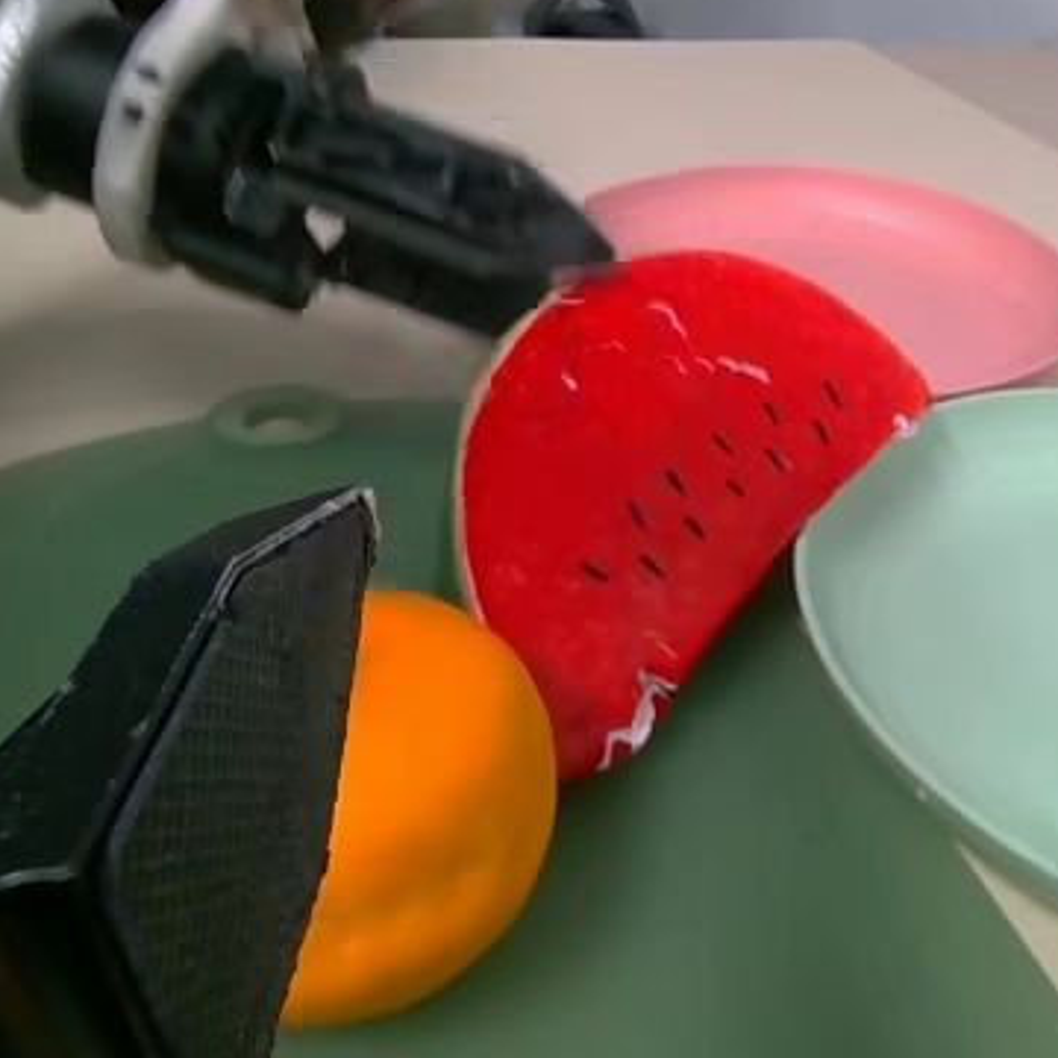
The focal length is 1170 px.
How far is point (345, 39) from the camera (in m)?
0.301
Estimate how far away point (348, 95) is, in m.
0.265
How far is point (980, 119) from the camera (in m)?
0.706
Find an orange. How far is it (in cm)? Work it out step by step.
Location: (448, 771)
Endpoints: (400, 1007), (477, 621)
Span in pixels = sqrt((477 - 400)^2 + (1007 - 621)^2) = 394 px
True span ≈ 5.8 cm
Distance from the camera = focal length * true span / span in pixels = 1170 * 5.8 / 394 = 17.2 cm
